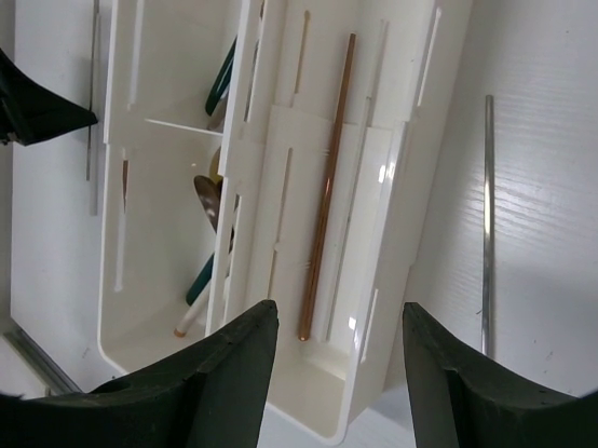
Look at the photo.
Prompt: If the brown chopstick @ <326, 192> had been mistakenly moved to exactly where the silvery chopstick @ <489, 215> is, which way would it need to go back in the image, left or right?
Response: Left.

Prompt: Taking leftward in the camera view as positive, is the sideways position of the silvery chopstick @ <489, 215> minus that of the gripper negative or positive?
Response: Negative.

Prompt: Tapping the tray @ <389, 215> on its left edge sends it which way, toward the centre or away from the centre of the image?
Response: Away from the centre.

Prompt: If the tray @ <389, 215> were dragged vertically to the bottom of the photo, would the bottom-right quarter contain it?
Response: Yes.

